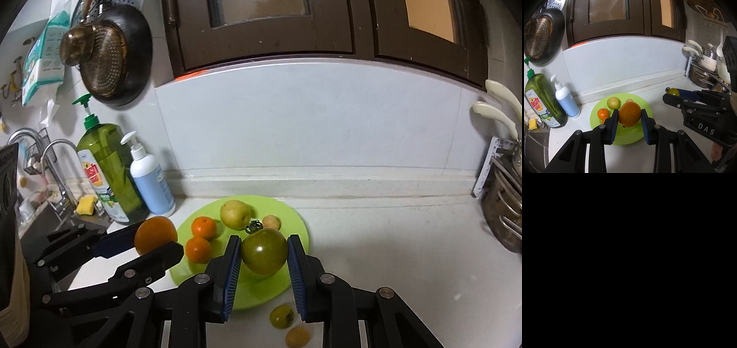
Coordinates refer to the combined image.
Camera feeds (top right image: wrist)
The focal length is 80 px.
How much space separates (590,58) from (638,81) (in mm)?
240

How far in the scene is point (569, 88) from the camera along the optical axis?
28.6 cm

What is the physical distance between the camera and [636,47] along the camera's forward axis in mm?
309

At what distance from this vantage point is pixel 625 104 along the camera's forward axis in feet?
0.369

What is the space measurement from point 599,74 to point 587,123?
0.659ft

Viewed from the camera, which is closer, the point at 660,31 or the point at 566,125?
the point at 566,125

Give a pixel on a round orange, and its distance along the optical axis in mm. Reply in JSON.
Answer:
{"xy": [629, 114], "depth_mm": 101}

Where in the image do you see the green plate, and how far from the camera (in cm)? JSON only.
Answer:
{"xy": [648, 106], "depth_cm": 29.6}

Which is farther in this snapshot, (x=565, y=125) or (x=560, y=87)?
(x=565, y=125)

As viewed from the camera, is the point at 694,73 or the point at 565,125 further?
the point at 694,73

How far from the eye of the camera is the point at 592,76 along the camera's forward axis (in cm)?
30.7

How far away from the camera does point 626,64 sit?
0.336 m

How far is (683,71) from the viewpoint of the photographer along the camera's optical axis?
0.512m

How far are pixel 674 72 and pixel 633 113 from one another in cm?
49.9

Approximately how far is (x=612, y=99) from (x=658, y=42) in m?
0.329

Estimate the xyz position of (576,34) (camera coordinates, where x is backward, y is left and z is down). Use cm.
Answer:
(-22.8, 22.5, -23.9)

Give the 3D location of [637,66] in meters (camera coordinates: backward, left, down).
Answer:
(-0.365, -0.038, -0.110)

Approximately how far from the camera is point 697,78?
0.409 metres

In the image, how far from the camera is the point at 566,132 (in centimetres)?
21.3
